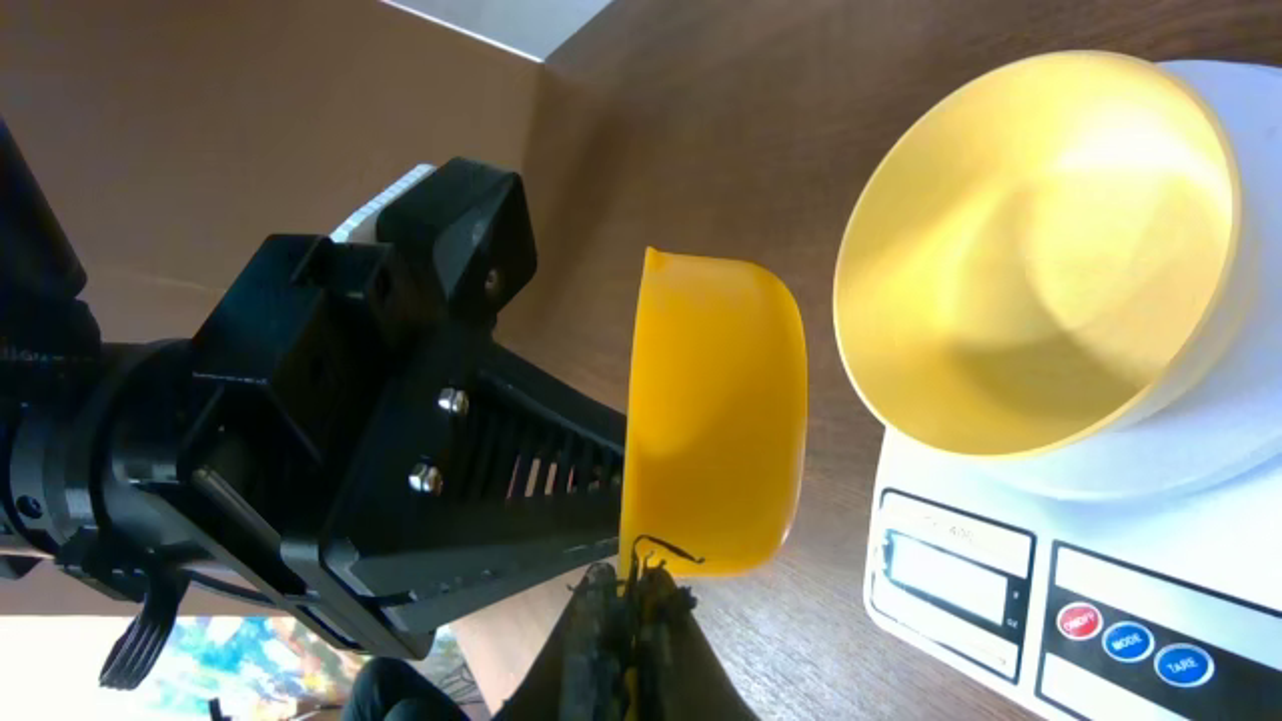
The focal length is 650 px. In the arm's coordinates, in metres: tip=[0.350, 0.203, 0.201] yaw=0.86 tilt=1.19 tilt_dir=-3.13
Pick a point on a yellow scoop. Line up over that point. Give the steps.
Yellow scoop: pixel (714, 453)
Going straight down, the gripper lands at: (1199, 598)
Offset right in the image ≈ -0.007 m
Offset up in the image ≈ 0.025 m
Image right, in the arm's axes = (cos(yaw), sin(yaw)) = (cos(0.86), sin(0.86)) = (0.652, 0.758)
Image up, in the arm's axes = (-sin(yaw), cos(yaw)) = (-0.758, 0.652)
Move = offset right × image right + offset up × image up = -0.007 × (0.652, 0.758) + 0.025 × (-0.758, 0.652) = (-0.024, 0.011) m
Goal = tip + move = (0.350, 0.203) + (-0.024, 0.011) = (0.326, 0.214) m
Length of the move = √((-0.024)² + 0.011²) = 0.026 m
Lined up to begin with (within 0.02 m)? 0.026 ≥ 0.02, so no
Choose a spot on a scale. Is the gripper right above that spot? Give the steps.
Scale: pixel (1074, 571)
Going straight down, the gripper lands at: (1199, 598)
Offset right in the image ≈ -0.033 m
Offset up in the image ≈ 0.007 m
Image right, in the arm's axes = (cos(yaw), sin(yaw)) = (cos(0.86), sin(0.86)) = (0.652, 0.758)
Image up, in the arm's axes = (-sin(yaw), cos(yaw)) = (-0.758, 0.652)
Move = offset right × image right + offset up × image up = -0.033 × (0.652, 0.758) + 0.007 × (-0.758, 0.652) = (-0.027, -0.020) m
Goal = tip + move = (0.350, 0.203) + (-0.027, -0.020) = (0.323, 0.183) m
Length of the move = √((-0.027)² + (-0.020)²) = 0.034 m
Lined up (within 0.02 m)? 0.034 ≥ 0.02, so no
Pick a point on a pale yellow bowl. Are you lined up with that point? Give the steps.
Pale yellow bowl: pixel (1044, 263)
Going straight down, the gripper lands at: (1199, 598)
Offset right in the image ≈ -0.012 m
Offset up in the image ≈ 0.107 m
Image right, in the arm's axes = (cos(yaw), sin(yaw)) = (cos(0.86), sin(0.86)) = (0.652, 0.758)
Image up, in the arm's axes = (-sin(yaw), cos(yaw)) = (-0.758, 0.652)
Move = offset right × image right + offset up × image up = -0.012 × (0.652, 0.758) + 0.107 × (-0.758, 0.652) = (-0.089, 0.061) m
Goal = tip + move = (0.350, 0.203) + (-0.089, 0.061) = (0.261, 0.264) m
Length of the move = √((-0.089)² + 0.061²) = 0.108 m
Lined up (within 0.02 m)? 0.108 ≥ 0.02, so no
